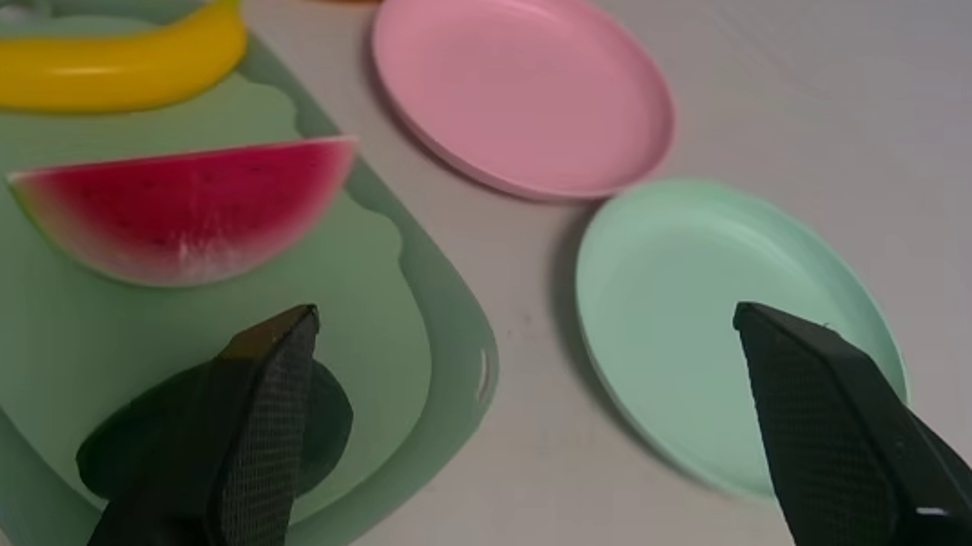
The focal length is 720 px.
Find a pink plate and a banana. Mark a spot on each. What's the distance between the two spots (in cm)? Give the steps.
Pink plate: at (508, 73), depth: about 46.9 cm
Banana: at (158, 68), depth: about 36.0 cm
Difference across the image: about 18.6 cm
Depth difference = 46.9 - 36.0 = 10.9 cm
Distance = sqrt(difference across the image^2 + depth difference^2) = sqrt(18.6^2 + 10.9^2) = 21.6 cm
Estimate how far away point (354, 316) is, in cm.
34.8
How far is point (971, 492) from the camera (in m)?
0.079
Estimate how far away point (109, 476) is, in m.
0.281
